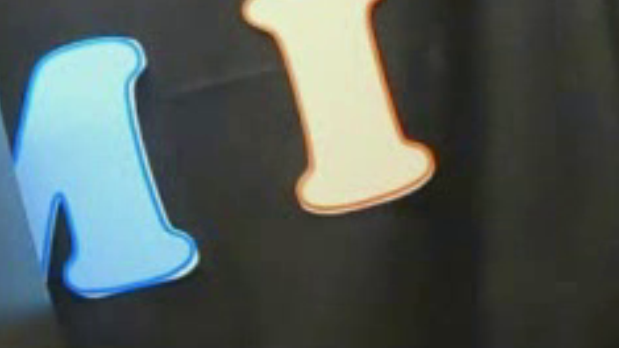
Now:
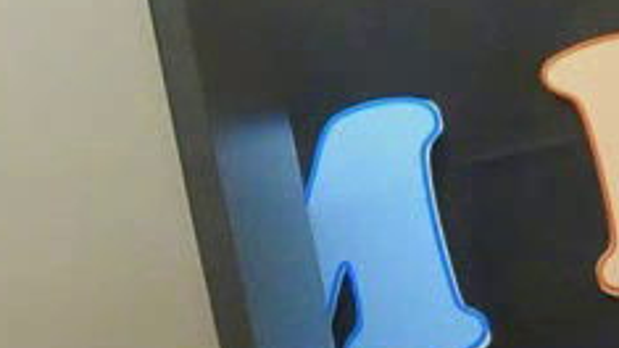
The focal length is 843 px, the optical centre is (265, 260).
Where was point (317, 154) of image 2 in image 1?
[26, 93]
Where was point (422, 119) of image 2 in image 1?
[126, 57]
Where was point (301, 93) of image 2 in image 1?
[4, 37]
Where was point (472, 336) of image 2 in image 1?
[181, 256]
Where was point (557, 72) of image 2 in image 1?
[256, 7]
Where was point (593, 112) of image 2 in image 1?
[291, 43]
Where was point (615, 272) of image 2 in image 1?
[313, 192]
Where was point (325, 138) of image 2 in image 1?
[34, 78]
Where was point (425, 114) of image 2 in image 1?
[129, 52]
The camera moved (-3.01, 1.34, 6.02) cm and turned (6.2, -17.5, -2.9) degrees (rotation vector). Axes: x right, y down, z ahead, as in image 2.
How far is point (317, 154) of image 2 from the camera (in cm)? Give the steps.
Match in image 1: (26, 93)
Lens distortion: too large to triangulate
Depth by eye ≈ 87.4 cm
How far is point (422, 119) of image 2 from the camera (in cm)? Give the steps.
Match in image 1: (126, 57)
Lens distortion: too large to triangulate
Depth by eye ≈ 86.5 cm
